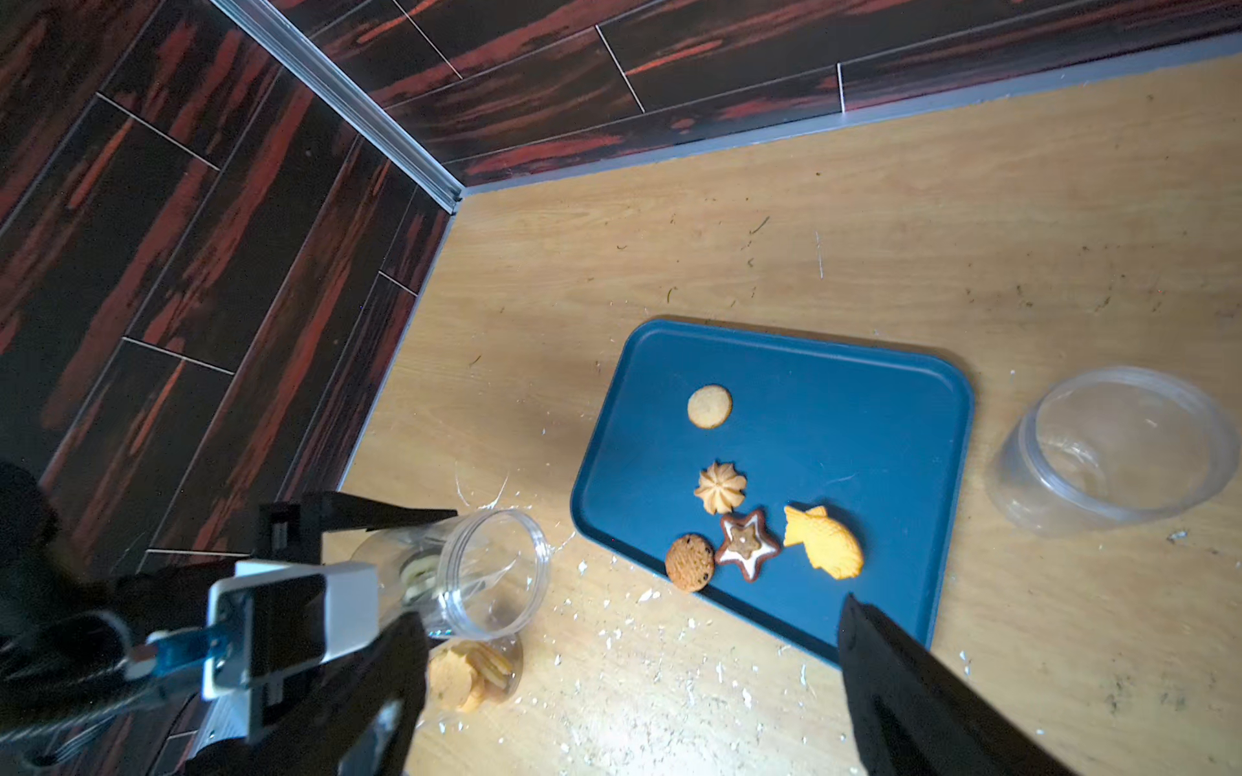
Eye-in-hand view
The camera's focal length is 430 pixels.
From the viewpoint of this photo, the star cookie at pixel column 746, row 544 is 34.0 centimetres away.
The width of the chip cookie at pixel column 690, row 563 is 4.1 centimetres.
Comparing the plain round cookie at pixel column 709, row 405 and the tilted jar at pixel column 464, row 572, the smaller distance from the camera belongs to the tilted jar.
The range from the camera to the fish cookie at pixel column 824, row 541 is 31.5 centimetres.
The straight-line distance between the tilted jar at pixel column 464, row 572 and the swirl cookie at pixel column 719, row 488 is 22.2 centimetres.
